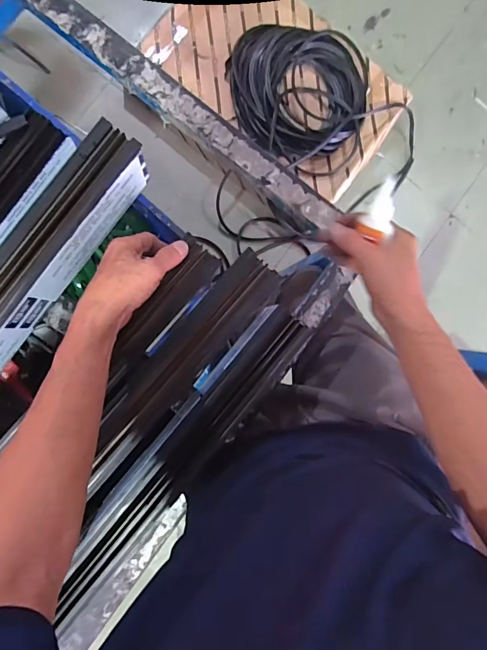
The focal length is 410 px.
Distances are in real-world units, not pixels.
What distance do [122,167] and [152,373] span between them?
24.2 cm

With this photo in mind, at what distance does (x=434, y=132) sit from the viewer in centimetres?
151.9

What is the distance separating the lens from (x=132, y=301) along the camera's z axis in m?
0.411

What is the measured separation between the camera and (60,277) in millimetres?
516

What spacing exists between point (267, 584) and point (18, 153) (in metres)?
0.493

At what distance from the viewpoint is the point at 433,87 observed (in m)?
1.533

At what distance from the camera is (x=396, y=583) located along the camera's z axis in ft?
0.758

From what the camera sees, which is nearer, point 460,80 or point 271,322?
point 271,322

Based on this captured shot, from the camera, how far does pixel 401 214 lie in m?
1.509

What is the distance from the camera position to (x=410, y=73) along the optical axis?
4.991 feet

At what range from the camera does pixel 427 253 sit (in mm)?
1540

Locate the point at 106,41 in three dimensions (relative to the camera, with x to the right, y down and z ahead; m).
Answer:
(-0.192, -0.397, 0.569)

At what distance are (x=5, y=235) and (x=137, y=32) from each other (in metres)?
1.236

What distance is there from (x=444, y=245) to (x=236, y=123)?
0.881 metres

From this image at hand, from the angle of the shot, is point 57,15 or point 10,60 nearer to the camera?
point 57,15

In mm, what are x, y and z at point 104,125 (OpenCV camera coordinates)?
(-159, -228, 466)

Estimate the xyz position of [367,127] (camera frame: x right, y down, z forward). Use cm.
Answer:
(42.6, -67.9, 140.0)

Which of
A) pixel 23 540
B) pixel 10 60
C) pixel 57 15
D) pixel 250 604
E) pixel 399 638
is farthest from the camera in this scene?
pixel 10 60

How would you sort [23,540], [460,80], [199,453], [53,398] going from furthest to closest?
[460,80], [199,453], [53,398], [23,540]

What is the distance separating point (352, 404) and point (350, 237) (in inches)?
9.63

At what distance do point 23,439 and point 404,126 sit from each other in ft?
5.224

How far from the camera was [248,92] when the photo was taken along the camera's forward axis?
1.340 metres
